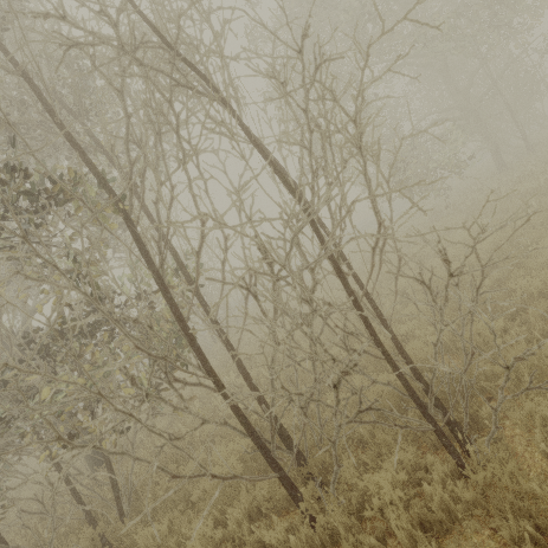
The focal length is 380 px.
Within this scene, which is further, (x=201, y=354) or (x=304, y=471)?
(x=304, y=471)

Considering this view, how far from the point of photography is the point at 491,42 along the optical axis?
42.9 ft

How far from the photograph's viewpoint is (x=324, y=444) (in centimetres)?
550

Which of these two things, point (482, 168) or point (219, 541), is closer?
point (219, 541)

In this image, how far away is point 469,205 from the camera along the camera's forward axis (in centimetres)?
1429

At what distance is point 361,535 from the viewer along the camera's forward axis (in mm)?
4181

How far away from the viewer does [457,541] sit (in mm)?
3664

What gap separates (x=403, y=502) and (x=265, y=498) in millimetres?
2136

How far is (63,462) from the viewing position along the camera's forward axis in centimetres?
684

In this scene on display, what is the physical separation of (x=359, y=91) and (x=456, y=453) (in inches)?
160

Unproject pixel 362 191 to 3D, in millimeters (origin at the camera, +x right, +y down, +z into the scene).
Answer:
(4575, -4407, 20142)

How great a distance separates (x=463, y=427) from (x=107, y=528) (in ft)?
21.9

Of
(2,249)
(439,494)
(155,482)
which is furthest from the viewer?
(155,482)

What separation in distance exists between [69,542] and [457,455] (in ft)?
23.4

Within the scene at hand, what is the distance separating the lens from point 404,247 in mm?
14476

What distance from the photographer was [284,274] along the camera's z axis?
26228mm

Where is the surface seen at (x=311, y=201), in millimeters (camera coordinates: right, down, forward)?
(387, -779, 4045)

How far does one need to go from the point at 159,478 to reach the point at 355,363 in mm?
6003

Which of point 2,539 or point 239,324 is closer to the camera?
point 2,539

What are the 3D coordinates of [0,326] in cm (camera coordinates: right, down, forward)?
(-443, 83, 583)

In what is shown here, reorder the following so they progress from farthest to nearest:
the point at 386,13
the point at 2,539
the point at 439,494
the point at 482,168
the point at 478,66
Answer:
1. the point at 482,168
2. the point at 478,66
3. the point at 386,13
4. the point at 2,539
5. the point at 439,494

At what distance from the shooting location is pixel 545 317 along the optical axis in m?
5.85

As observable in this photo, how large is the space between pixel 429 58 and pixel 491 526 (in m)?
16.4
